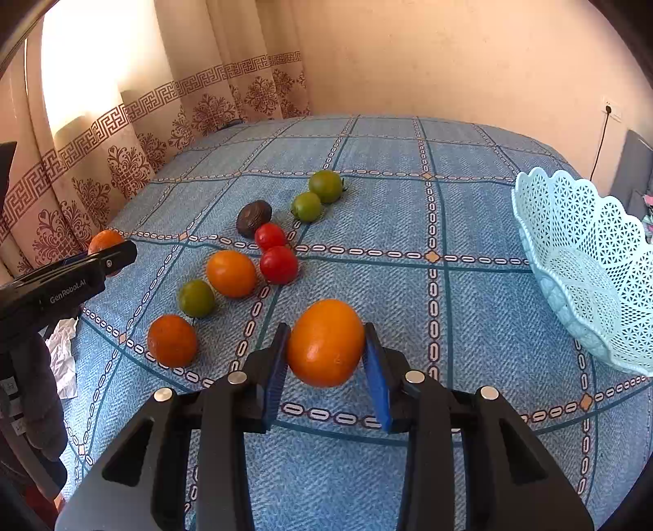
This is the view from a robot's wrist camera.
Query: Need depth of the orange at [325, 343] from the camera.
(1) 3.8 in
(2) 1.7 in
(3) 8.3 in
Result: (1)
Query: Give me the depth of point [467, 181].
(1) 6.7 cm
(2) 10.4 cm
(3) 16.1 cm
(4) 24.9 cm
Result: (4)
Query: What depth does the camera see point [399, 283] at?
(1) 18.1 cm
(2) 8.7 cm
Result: (1)
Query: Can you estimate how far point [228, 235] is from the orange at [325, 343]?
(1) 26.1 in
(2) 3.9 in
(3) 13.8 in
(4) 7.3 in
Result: (4)
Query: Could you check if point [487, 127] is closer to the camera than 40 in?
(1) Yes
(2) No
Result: (1)
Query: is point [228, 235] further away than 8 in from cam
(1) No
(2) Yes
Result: (2)
